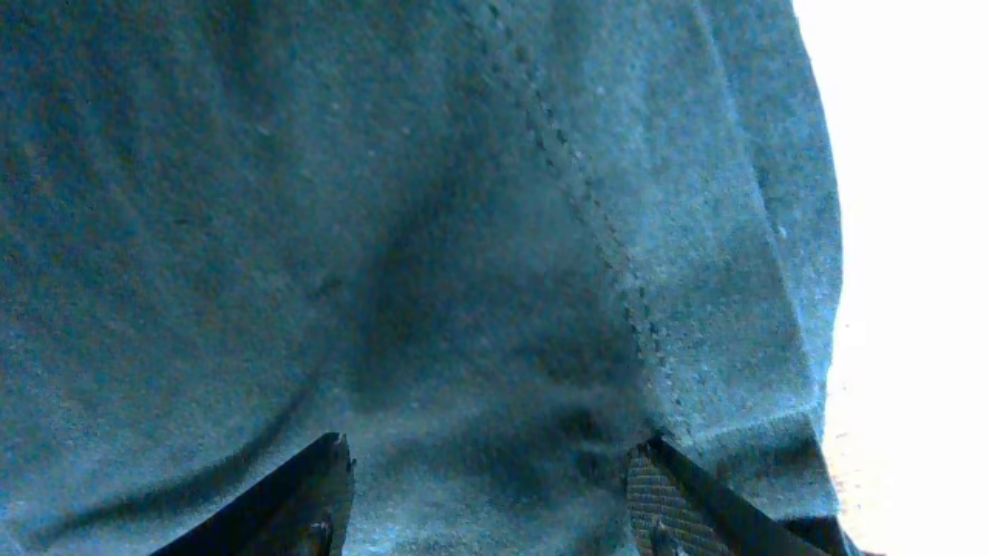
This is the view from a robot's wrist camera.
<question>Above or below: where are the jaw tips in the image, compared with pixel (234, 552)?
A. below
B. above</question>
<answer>B. above</answer>
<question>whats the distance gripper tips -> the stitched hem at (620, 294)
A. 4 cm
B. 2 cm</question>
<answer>A. 4 cm</answer>
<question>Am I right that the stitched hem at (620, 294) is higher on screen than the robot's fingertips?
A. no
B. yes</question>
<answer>B. yes</answer>
